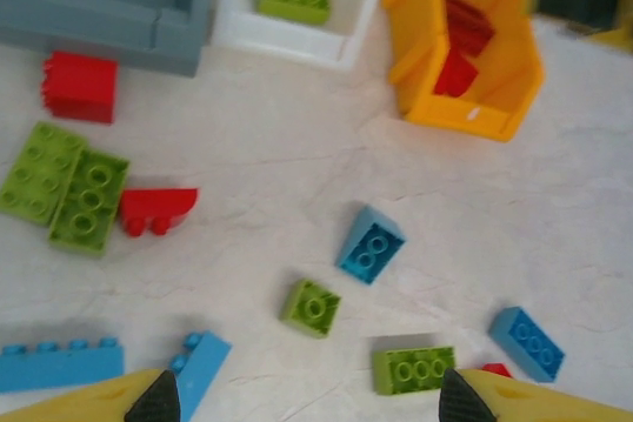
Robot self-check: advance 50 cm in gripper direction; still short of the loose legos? No
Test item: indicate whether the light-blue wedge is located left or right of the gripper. Left
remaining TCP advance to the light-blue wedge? 14.0 cm
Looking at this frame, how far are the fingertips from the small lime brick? 23.9 cm
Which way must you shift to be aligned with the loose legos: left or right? Right
